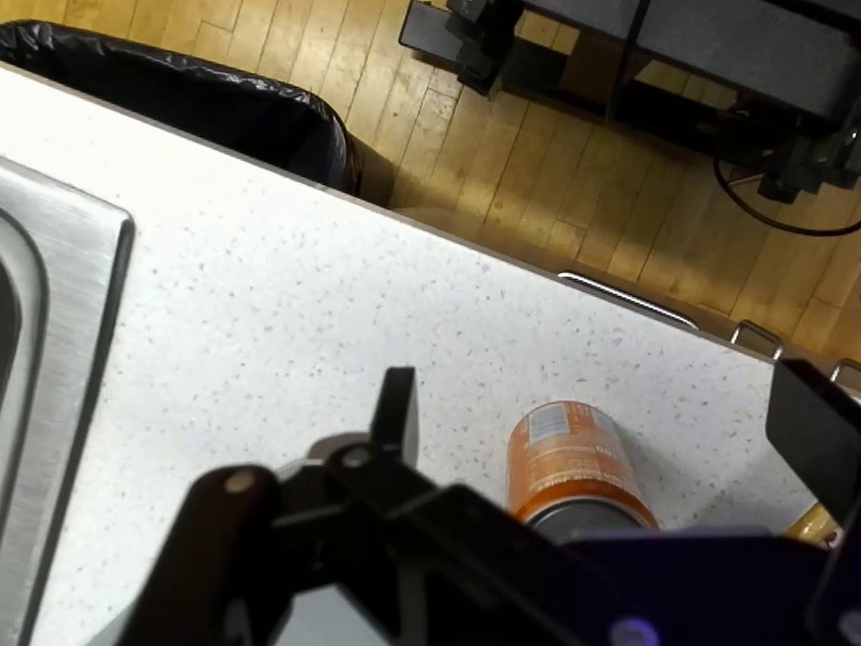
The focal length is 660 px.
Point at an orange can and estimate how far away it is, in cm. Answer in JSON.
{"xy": [574, 485], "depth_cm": 23.9}
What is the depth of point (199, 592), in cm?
8.5
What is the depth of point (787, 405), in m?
0.153
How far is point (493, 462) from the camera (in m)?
0.319
